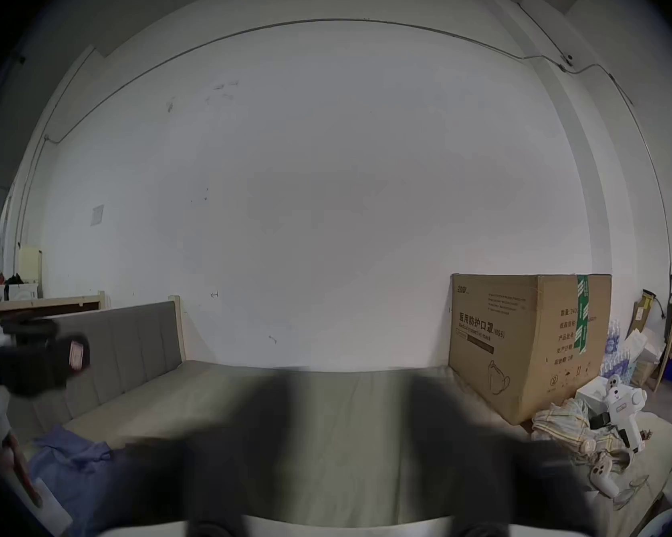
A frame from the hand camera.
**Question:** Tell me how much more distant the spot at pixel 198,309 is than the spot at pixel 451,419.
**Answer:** 54.8 centimetres

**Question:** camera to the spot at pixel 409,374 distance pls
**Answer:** 97.7 centimetres

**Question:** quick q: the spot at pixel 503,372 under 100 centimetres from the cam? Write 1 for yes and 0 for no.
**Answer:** 1

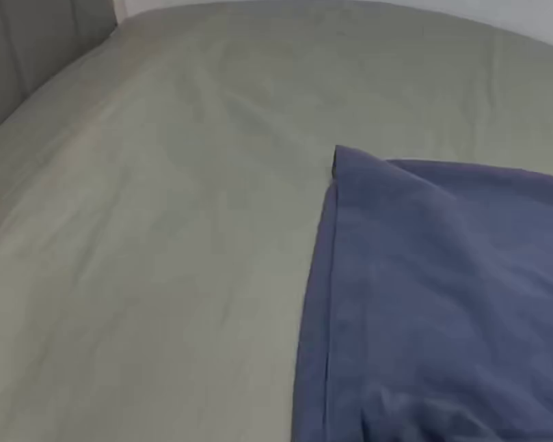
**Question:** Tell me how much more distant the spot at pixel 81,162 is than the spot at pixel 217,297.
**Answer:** 12.6 centimetres

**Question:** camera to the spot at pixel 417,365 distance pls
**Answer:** 17.4 centimetres

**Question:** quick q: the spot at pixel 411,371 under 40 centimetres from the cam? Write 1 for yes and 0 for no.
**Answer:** 1

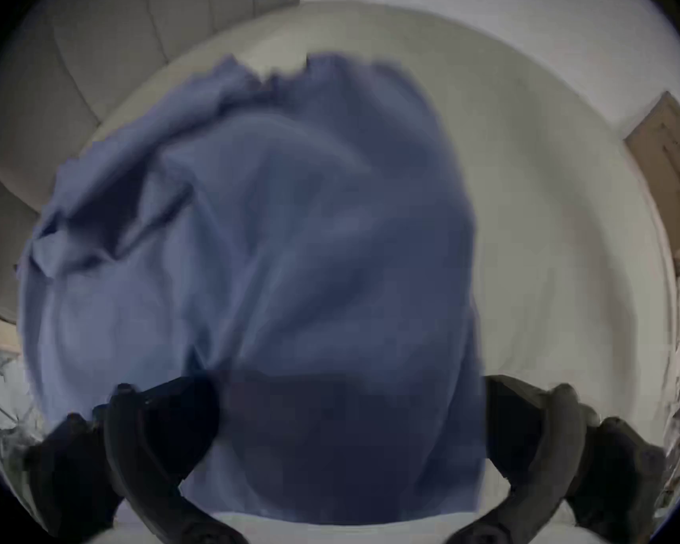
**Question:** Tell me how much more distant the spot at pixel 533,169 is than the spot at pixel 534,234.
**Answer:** 3.3 centimetres

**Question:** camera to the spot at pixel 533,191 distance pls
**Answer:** 17.6 centimetres

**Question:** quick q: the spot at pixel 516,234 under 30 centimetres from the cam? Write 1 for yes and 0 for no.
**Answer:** 1

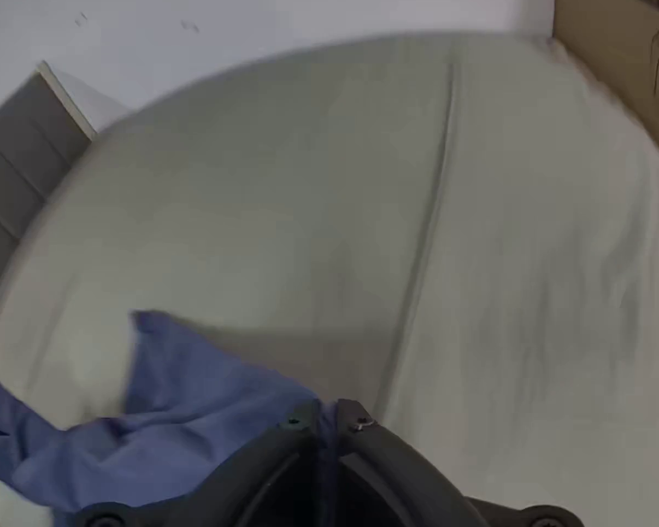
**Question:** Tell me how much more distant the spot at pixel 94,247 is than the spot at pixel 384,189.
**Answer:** 10.4 centimetres

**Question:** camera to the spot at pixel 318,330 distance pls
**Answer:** 24.1 centimetres

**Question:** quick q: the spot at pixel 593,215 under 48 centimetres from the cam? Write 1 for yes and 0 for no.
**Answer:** 1

